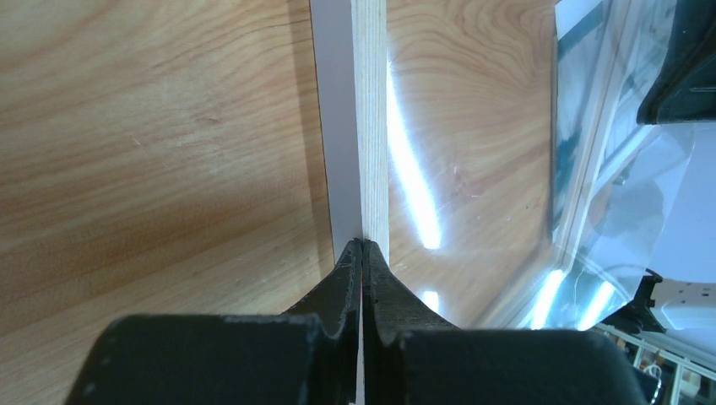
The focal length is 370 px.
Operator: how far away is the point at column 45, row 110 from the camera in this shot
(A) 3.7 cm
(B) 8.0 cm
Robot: B
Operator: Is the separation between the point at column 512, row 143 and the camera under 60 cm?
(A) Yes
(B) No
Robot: A
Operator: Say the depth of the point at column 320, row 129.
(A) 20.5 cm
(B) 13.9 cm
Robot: B
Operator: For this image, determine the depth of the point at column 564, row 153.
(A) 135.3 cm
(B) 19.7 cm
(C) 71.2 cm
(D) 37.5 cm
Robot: D
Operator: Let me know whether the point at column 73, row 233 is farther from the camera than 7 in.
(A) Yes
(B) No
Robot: B
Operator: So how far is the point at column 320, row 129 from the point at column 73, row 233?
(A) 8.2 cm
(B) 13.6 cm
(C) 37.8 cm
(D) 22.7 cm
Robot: A
